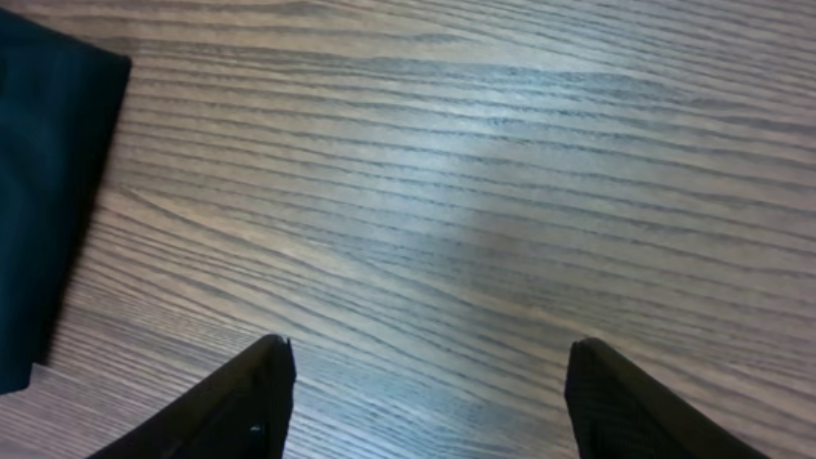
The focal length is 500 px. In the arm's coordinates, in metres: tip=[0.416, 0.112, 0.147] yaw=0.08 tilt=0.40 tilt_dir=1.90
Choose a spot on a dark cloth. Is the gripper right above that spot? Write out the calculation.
Dark cloth: pixel (31, 83)
Going straight down, the gripper lands at: (464, 239)
Error right in the picture ≈ -0.216 m
Error up in the picture ≈ 0.078 m
Picture right, in the arm's axes = (cos(yaw), sin(yaw)) = (cos(0.08), sin(0.08)) = (0.997, 0.080)
Picture up, in the arm's axes = (-sin(yaw), cos(yaw)) = (-0.080, 0.997)
Move = error right · picture right + error up · picture up = -0.216 · (0.997, 0.080) + 0.078 · (-0.080, 0.997) = (-0.222, 0.060) m
New position = tip + move = (0.416, 0.112) + (-0.222, 0.060) = (0.194, 0.172) m
Distance to move = √((-0.222)² + 0.060²) = 0.230 m
Lined up (within 0.02 m)? 0.230 ≥ 0.02, so no
